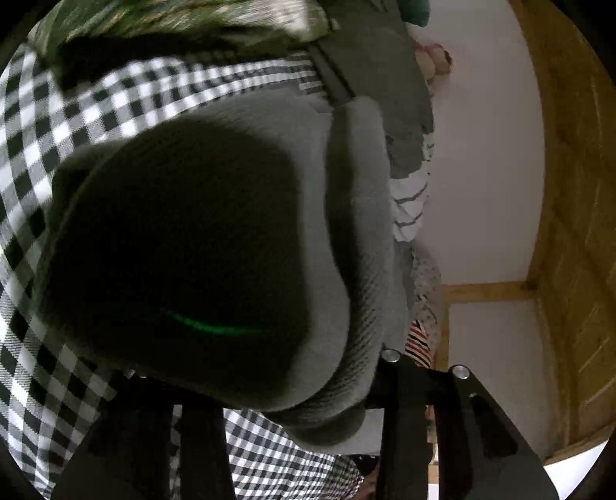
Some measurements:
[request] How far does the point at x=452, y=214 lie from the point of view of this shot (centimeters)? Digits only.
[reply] 112.3
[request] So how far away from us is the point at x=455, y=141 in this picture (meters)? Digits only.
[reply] 0.883
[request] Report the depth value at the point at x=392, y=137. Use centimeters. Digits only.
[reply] 33.2
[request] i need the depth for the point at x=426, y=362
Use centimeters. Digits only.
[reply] 88.0
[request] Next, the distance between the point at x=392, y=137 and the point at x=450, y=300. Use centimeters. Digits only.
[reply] 140.2
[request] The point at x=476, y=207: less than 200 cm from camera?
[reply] yes
